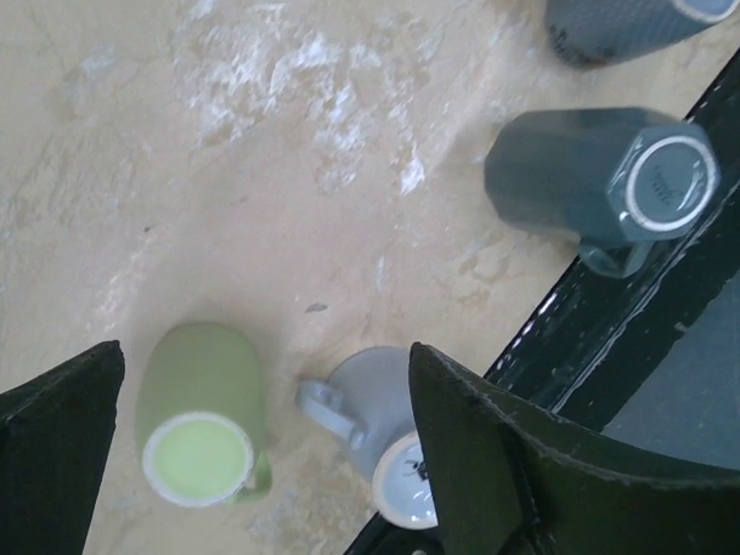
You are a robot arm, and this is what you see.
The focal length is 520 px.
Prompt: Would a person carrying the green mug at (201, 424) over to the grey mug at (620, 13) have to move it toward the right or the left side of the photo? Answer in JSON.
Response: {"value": "right"}

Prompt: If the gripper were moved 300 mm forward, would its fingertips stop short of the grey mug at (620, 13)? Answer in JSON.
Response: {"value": false}

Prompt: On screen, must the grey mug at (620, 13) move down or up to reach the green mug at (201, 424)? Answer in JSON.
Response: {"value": "down"}

